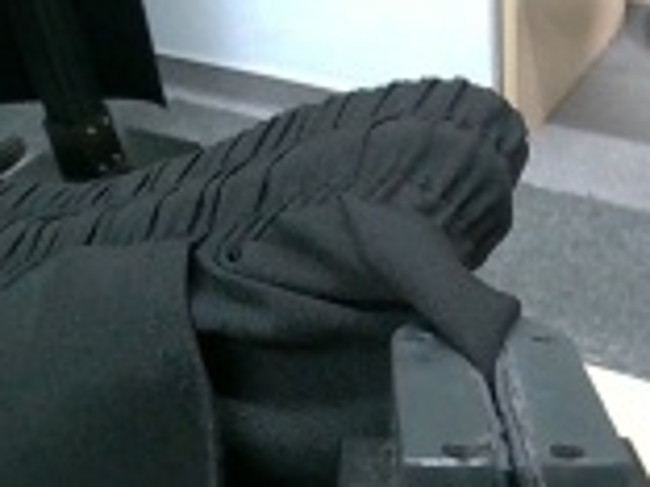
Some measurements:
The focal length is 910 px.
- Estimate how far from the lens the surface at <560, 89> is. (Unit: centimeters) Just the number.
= 172.3
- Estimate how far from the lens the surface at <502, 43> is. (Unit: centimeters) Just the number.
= 150.3
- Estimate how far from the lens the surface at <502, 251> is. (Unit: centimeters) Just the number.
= 141.1
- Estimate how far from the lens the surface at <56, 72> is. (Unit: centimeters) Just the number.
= 163.1
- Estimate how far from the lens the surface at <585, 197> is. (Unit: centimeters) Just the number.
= 149.1
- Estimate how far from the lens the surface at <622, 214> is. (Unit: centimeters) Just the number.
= 143.6
